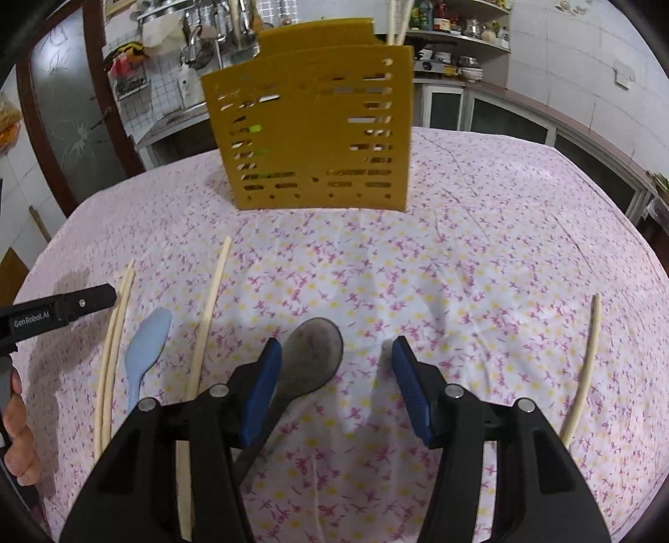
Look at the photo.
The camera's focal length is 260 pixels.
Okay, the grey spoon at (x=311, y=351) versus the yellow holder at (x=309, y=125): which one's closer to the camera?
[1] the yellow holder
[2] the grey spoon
2
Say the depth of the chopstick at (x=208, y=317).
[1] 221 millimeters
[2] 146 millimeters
2
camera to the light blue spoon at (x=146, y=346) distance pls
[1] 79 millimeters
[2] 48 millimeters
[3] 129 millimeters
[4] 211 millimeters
3
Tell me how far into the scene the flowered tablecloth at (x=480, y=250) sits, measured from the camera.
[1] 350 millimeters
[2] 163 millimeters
2
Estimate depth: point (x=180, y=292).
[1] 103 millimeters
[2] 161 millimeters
2
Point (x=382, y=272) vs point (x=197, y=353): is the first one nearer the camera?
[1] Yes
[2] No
2
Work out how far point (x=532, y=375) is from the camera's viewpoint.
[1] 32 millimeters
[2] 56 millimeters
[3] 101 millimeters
3
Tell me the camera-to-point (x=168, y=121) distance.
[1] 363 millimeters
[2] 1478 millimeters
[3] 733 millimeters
3
